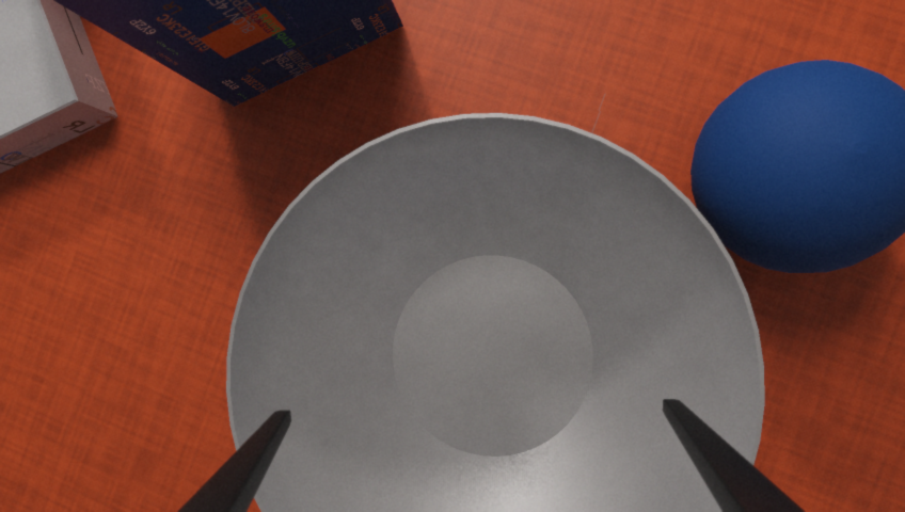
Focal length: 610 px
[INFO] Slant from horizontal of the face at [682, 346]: 53°
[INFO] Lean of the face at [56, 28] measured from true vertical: 1°
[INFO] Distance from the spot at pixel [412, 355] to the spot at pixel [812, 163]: 158 millimeters
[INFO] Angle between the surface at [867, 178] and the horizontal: 12°
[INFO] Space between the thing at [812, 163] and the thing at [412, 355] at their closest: 12 millimeters
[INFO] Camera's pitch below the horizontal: 83°
